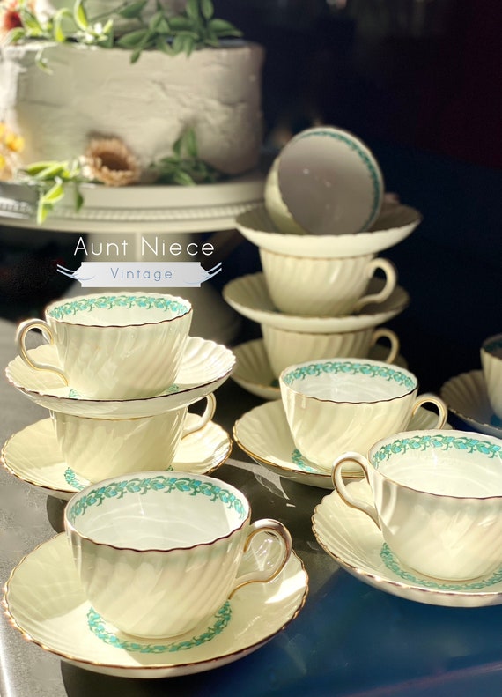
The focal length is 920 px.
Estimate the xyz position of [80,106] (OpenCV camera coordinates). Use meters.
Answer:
(-0.17, -0.24, 0.93)

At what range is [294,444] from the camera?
71cm

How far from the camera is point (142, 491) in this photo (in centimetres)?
52

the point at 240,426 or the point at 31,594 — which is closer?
the point at 31,594

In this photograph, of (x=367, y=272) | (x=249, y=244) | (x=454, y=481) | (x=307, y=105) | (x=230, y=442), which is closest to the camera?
(x=454, y=481)

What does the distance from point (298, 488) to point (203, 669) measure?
0.26 meters

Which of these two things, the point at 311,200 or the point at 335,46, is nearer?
the point at 311,200

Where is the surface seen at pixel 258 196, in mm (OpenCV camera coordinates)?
(8, -155, 931)

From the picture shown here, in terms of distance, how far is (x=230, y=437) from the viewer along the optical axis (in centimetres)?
75

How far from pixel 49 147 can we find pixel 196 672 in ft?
2.09

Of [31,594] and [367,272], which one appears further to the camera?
[367,272]

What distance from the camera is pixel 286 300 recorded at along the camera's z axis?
2.78 ft

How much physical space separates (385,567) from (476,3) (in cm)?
61

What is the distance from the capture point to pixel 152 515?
522mm

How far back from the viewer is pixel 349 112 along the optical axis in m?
1.15

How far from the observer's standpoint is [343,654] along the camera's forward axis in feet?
1.64

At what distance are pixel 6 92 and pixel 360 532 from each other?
25.2 inches

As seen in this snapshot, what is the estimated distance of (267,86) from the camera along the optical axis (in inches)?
48.4

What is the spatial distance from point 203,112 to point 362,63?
0.26 metres

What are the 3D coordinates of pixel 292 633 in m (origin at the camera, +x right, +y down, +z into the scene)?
(0.02, 0.16, 0.52)

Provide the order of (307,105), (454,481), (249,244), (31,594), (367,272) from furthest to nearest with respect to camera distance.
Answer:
1. (307,105)
2. (249,244)
3. (367,272)
4. (454,481)
5. (31,594)

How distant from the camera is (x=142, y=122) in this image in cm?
92

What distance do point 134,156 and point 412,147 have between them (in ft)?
1.09
